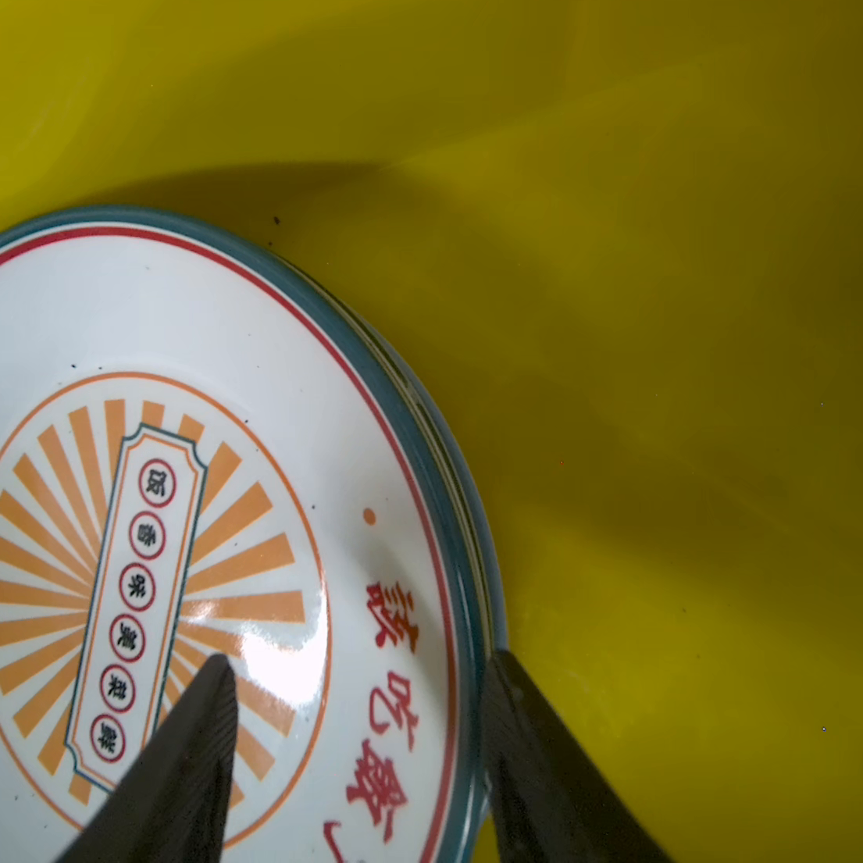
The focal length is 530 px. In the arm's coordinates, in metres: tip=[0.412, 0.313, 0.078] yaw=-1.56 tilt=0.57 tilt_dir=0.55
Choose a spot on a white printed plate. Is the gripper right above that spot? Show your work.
White printed plate: pixel (151, 474)
Spot straight below the gripper: (381, 635)
Error right in the picture ~ -0.066 m
Error up in the picture ~ 0.029 m
Picture right, in the arm's axes = (cos(yaw), sin(yaw)) = (cos(-1.56), sin(-1.56)) = (0.011, -1.000)
Picture up, in the arm's axes = (-sin(yaw), cos(yaw)) = (1.000, 0.011)
Move = error right * picture right + error up * picture up = -0.066 * (0.011, -1.000) + 0.029 * (1.000, 0.011) = (0.028, 0.066) m
Target = tip + move = (0.412, 0.313) + (0.028, 0.066) = (0.440, 0.379) m
Length of the move = sqrt(0.028**2 + 0.066**2) = 0.072 m
Lined up (within 0.02 m)? 0.072 >= 0.02, so no
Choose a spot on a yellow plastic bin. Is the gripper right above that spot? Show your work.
Yellow plastic bin: pixel (813, 470)
Spot straight below the gripper: (381, 635)
Error right in the picture ~ 0.093 m
Error up in the picture ~ 0.032 m
Picture right, in the arm's axes = (cos(yaw), sin(yaw)) = (cos(-1.56), sin(-1.56)) = (0.011, -1.000)
Picture up, in the arm's axes = (-sin(yaw), cos(yaw)) = (1.000, 0.011)
Move = error right * picture right + error up * picture up = 0.093 * (0.011, -1.000) + 0.032 * (1.000, 0.011) = (0.033, -0.093) m
Target = tip + move = (0.412, 0.313) + (0.033, -0.093) = (0.445, 0.220) m
Length of the move = sqrt(0.033**2 + (-0.093)**2) = 0.099 m
Lined up (within 0.02 m)? 0.099 >= 0.02, so no
